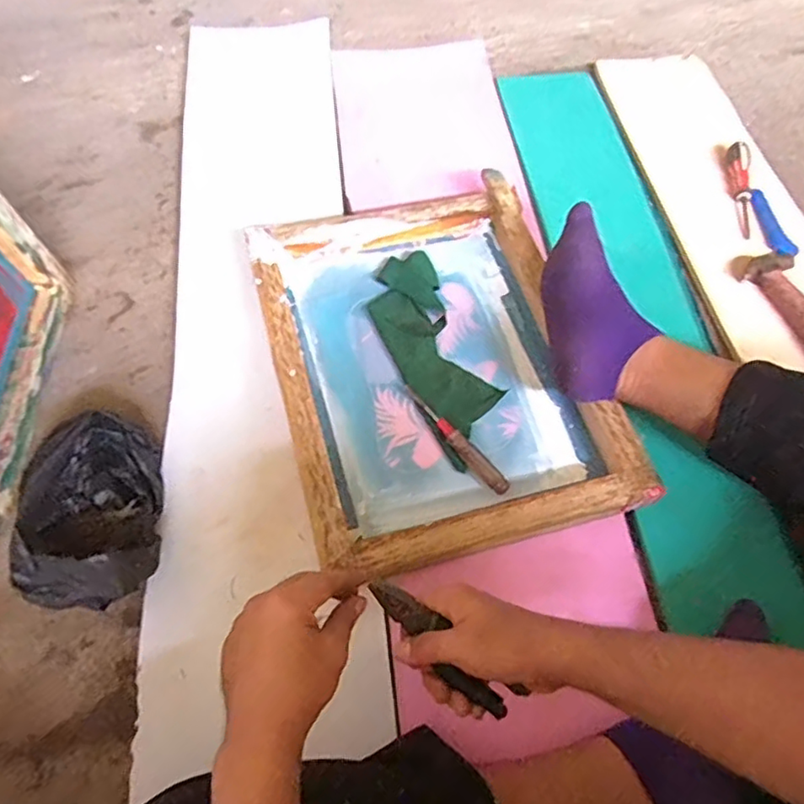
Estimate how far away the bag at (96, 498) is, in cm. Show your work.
Edge pixels: (94, 409), (94, 610)
True span ≈ 20.6 cm
Span in the image = 610 - 409 = 201 px
Focal length ≈ 610 px
Depth = focal length * true span / span in the image = 610 * 20.6 / 201 = 62.5 cm
